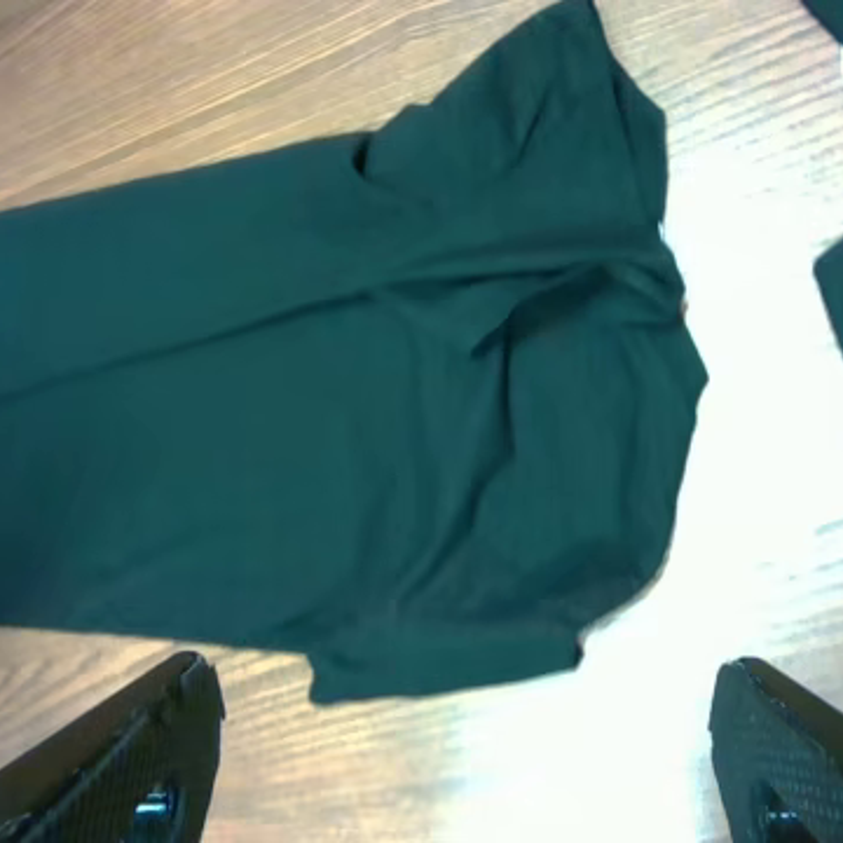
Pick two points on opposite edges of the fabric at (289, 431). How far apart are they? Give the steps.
Real size ≈ 37.3 cm
Endpoints: (245, 160), (333, 699)
Apparent size = √((333 − 245)² + (699 − 160)²) = 546 px
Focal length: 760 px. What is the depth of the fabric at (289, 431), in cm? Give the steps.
Depth = focal length × real size ÷ apparent size = 760 × 37.3 ÷ 546 = 51.9 cm
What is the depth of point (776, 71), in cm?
43.9
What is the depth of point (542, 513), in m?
0.442
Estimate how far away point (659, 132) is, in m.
0.449
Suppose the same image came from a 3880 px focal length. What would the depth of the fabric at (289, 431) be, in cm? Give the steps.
Depth = focal length × real size ÷ apparent size = 3880 × 37.3 ÷ 546 = 265.1 cm
